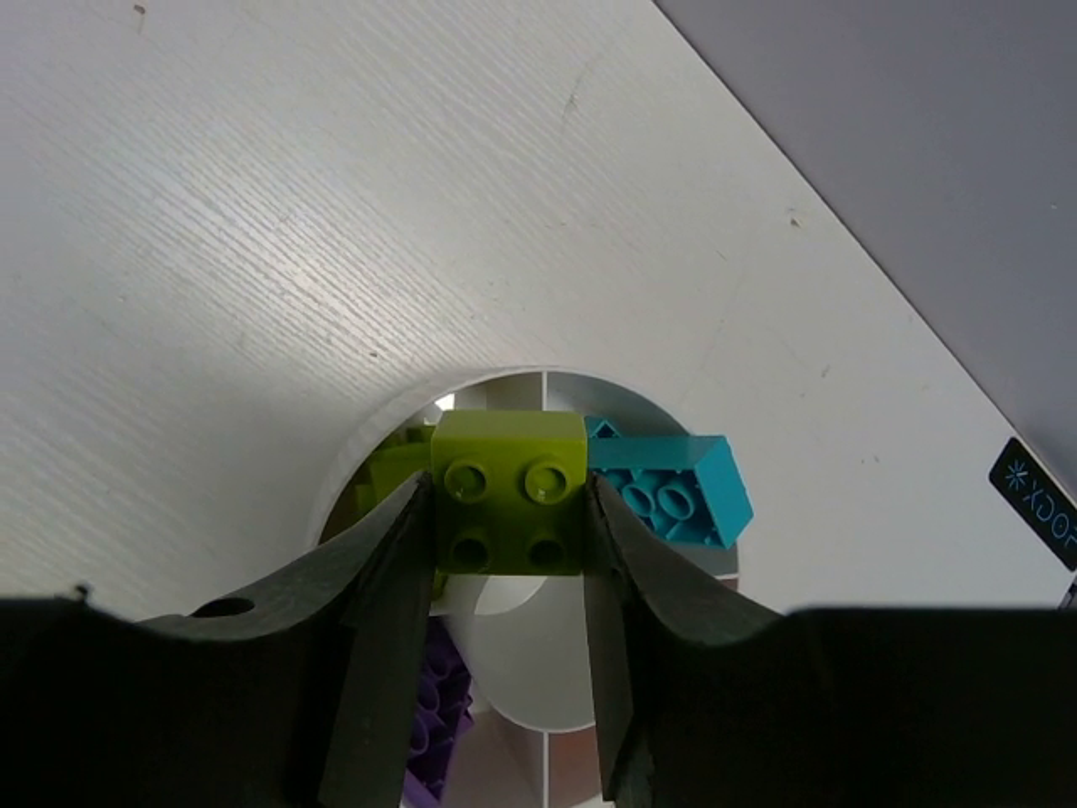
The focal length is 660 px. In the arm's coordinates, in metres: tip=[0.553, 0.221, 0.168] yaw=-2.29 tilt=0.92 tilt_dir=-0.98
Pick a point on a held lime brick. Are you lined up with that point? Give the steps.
Held lime brick: pixel (509, 492)
Spot straight below the gripper: (511, 487)
Gap right in the picture ~ -0.005 m
Gap up in the picture ~ 0.001 m
Picture right, in the arm's axes = (cos(yaw), sin(yaw)) = (cos(-2.29), sin(-2.29)) = (-0.659, -0.752)
Picture up, in the arm's axes = (-sin(yaw), cos(yaw)) = (0.752, -0.659)
Move = gap right * picture right + gap up * picture up = -0.005 * (-0.659, -0.752) + 0.001 * (0.752, -0.659) = (0.004, 0.003) m
Goal = tip + move = (0.553, 0.221) + (0.004, 0.003) = (0.557, 0.224) m
Distance to move = sqrt(0.004**2 + 0.003**2) = 0.005 m
Lined up (within 0.02 m)? 0.005 < 0.02, so yes
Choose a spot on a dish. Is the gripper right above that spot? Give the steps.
Dish: pixel (473, 384)
Spot straight below the gripper: (511, 487)
Gap right in the picture ~ 0.005 m, after correcting for the viewing angle (in raw pixels, the point is left of the landing spot)
Gap up in the picture ~ 0.025 m
Picture right, in the arm's axes = (cos(yaw), sin(yaw)) = (cos(-2.29), sin(-2.29)) = (-0.659, -0.752)
Picture up, in the arm's axes = (-sin(yaw), cos(yaw)) = (0.752, -0.659)
Move = gap right * picture right + gap up * picture up = 0.005 * (-0.659, -0.752) + 0.025 * (0.752, -0.659) = (0.016, -0.020) m
Goal = tip + move = (0.553, 0.221) + (0.016, -0.020) = (0.569, 0.201) m
Distance to move = sqrt(0.016**2 + (-0.020)**2) = 0.026 m
Lined up (within 0.02 m)? 0.026 >= 0.02, so no
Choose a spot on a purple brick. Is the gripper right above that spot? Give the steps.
Purple brick: pixel (441, 733)
Spot straight below the gripper: (511, 487)
Gap right in the picture ~ -0.005 m
Gap up in the picture ~ -0.081 m
Picture right, in the arm's axes = (cos(yaw), sin(yaw)) = (cos(-2.29), sin(-2.29)) = (-0.659, -0.752)
Picture up, in the arm's axes = (-sin(yaw), cos(yaw)) = (0.752, -0.659)
Move = gap right * picture right + gap up * picture up = -0.005 * (-0.659, -0.752) + (-0.081) * (0.752, -0.659) = (-0.058, 0.057) m
Goal = tip + move = (0.553, 0.221) + (-0.058, 0.057) = (0.495, 0.278) m
Distance to move = sqrt((-0.058)**2 + 0.057**2) = 0.081 m
Lined up (within 0.02 m)? 0.081 >= 0.02, so no
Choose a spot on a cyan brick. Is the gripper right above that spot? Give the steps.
Cyan brick: pixel (673, 489)
Spot straight below the gripper: (511, 487)
Gap right in the picture ~ 0.068 m
Gap up in the picture ~ -0.007 m
Picture right, in the arm's axes = (cos(yaw), sin(yaw)) = (cos(-2.29), sin(-2.29)) = (-0.659, -0.752)
Picture up, in the arm's axes = (-sin(yaw), cos(yaw)) = (0.752, -0.659)
Move = gap right * picture right + gap up * picture up = 0.068 * (-0.659, -0.752) + (-0.007) * (0.752, -0.659) = (-0.050, -0.047) m
Goal = tip + move = (0.553, 0.221) + (-0.050, -0.047) = (0.503, 0.174) m
Distance to move = sqrt((-0.050)**2 + (-0.047)**2) = 0.069 m
Lined up (within 0.02 m)? 0.069 >= 0.02, so no
